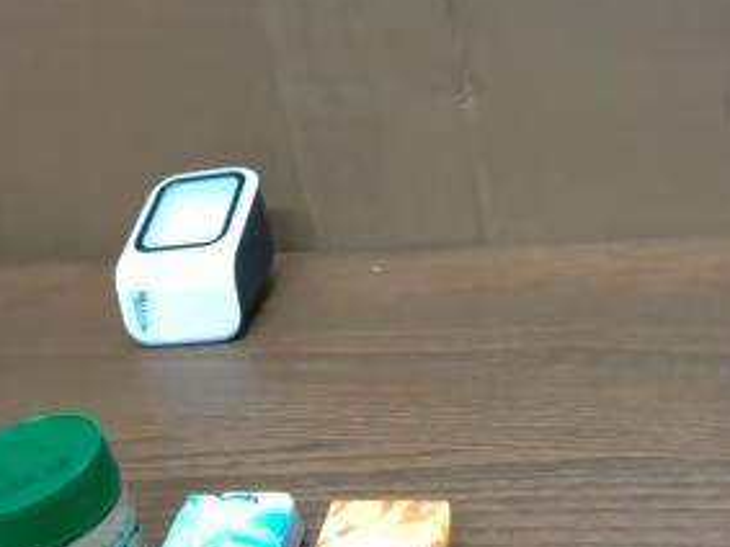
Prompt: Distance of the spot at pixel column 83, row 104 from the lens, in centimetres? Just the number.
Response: 73.0

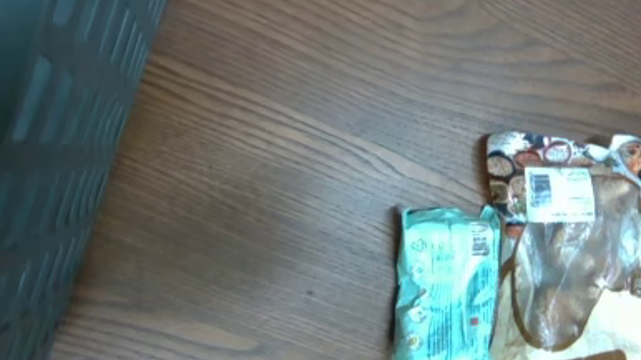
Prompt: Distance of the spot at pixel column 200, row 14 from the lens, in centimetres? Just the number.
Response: 37.9

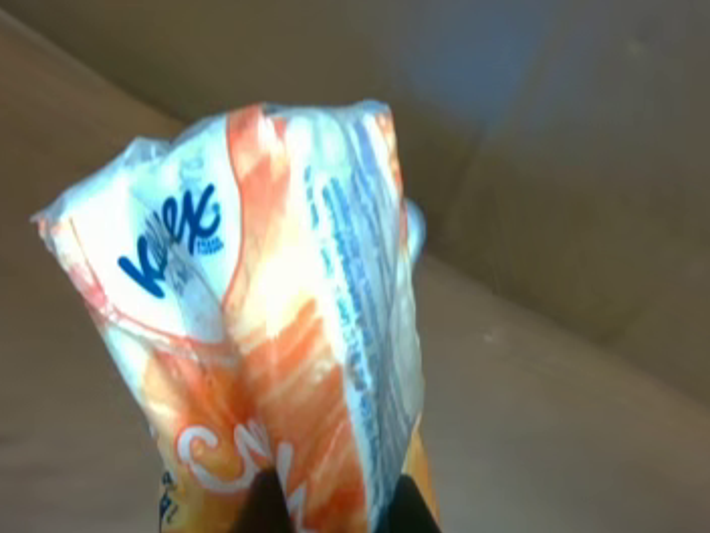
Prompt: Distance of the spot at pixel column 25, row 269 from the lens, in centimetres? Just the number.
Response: 44.7

